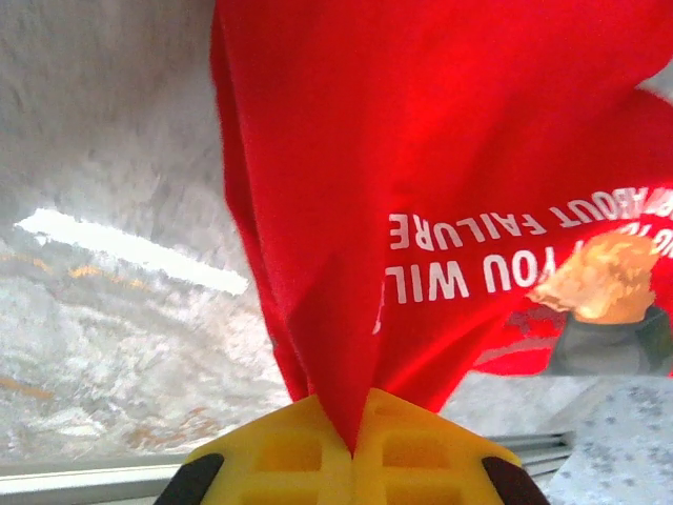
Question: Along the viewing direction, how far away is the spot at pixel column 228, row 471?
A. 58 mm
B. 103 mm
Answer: A

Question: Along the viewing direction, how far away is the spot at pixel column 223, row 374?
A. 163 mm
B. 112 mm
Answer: A

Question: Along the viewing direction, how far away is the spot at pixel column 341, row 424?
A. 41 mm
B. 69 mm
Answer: B

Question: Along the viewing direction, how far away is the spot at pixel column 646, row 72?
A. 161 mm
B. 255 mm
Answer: A

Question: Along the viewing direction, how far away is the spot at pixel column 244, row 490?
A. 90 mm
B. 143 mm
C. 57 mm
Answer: C

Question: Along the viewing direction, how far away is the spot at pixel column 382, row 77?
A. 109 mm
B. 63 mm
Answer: A

